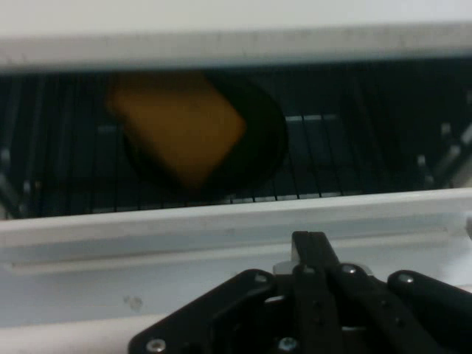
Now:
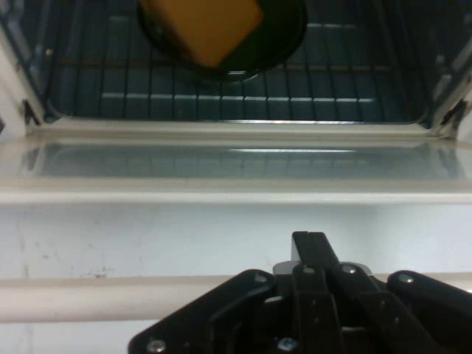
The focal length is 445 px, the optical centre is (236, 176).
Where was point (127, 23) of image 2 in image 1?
[113, 134]
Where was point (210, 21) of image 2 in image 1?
[193, 141]
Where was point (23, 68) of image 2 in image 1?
[11, 212]
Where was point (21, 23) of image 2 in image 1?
[8, 171]
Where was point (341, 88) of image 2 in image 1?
[325, 183]
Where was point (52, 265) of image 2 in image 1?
out of view
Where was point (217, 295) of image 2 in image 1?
on the gripper
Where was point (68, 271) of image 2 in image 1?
out of view
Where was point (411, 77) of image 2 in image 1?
[393, 168]
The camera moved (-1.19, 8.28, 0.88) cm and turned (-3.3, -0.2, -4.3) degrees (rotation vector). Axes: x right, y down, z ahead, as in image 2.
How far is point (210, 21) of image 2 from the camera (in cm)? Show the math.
Match in image 1: (193, 141)
Lens distortion: small
Corrected for the turn = (193, 141) rotated by (3.3, 0.2, 4.3) degrees = (198, 112)
Disparity in y = 112 - 21 = 91 px
Pixels from centre = 112 - 176 = -64 px
Depth = (focal length · move down - pixels from centre · move ahead) / disparity = (445 · 8.28 - (-64) · 0.88) / 91 = (3684.6 - (-56.32)) / 91 = 3740.92 / 91 = 41.1 cm
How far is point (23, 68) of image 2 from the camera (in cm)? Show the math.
Match in image 1: (11, 212)
Lens distortion: small
Corrected for the turn = (11, 212) rotated by (3.3, 0.2, 4.3) degrees = (12, 169)
Disparity in y = 169 - 68 = 101 px
Pixels from centre = 169 - 176 = -7 px
Depth = (focal length · move down - pixels from centre · move ahead) / disparity = (445 · 8.28 - (-7) · 0.88) / 101 = (3684.6 - (-6.16)) / 101 = 3690.76 / 101 = 36.5 cm
